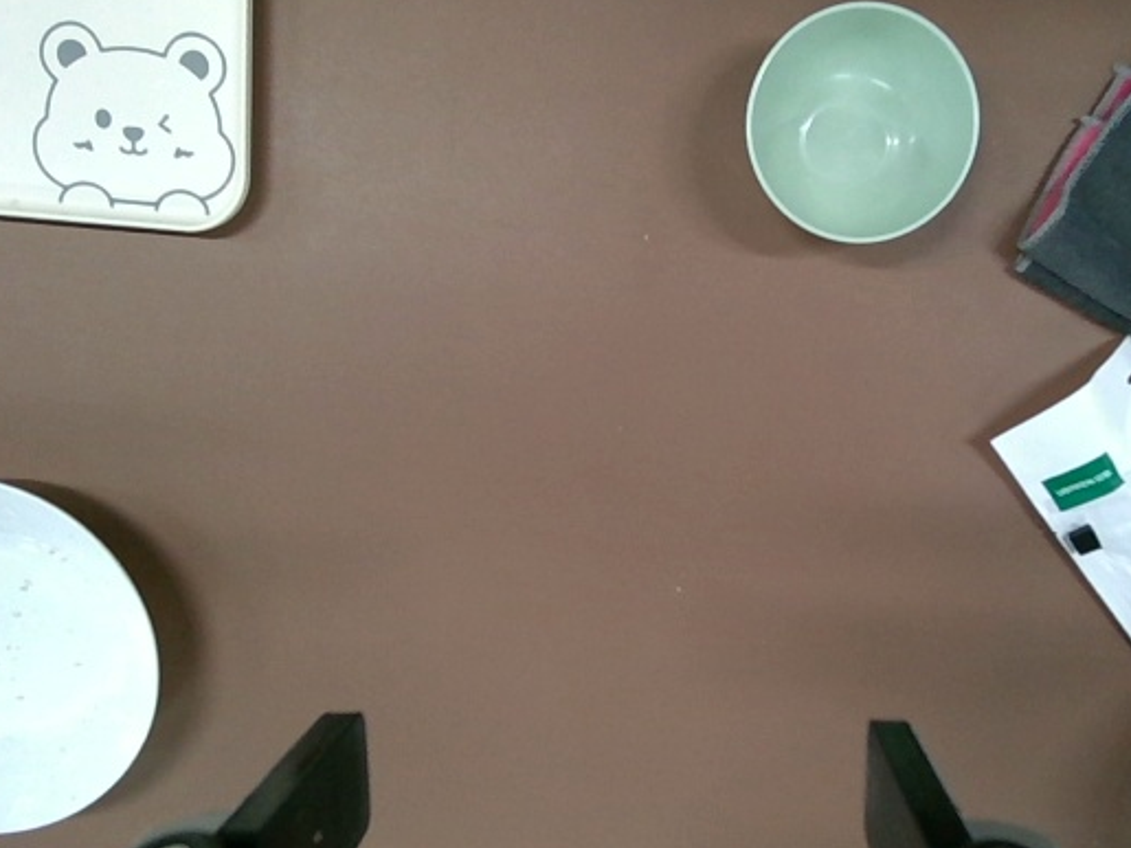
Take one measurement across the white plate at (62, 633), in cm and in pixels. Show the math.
Real size ≈ 18.8 cm
Edges: (64, 515), (64, 816)
Size in pixels = 816 − 515 = 301 px
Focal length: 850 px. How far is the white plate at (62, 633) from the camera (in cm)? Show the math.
Depth = focal length × real size ÷ size in pixels = 850 × 18.8 ÷ 301 = 53.1 cm
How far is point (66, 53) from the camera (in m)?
0.482
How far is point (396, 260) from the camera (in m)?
0.501
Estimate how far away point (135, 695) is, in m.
0.518
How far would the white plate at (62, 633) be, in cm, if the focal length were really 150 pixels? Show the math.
Depth = focal length × real size ÷ size in pixels = 150 × 18.8 ÷ 301 = 9.4 cm
